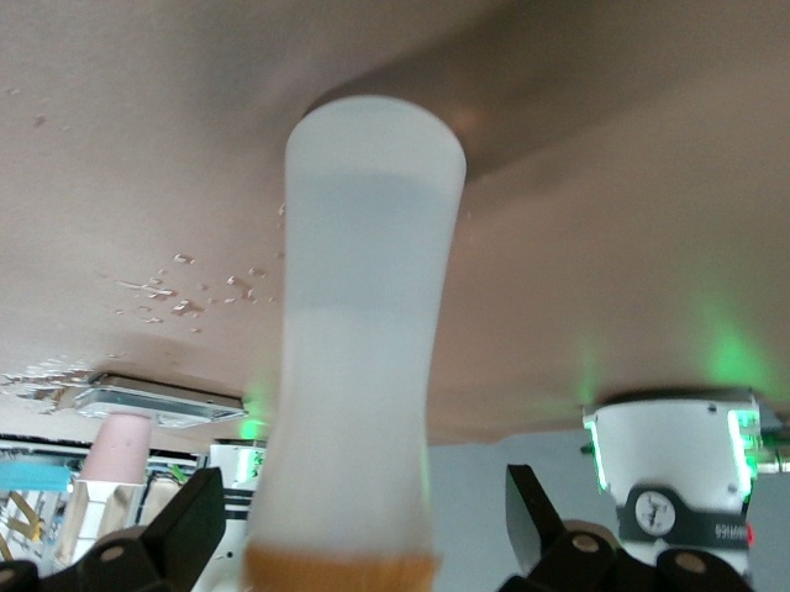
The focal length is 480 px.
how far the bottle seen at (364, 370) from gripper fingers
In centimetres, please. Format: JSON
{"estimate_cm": 4.7}

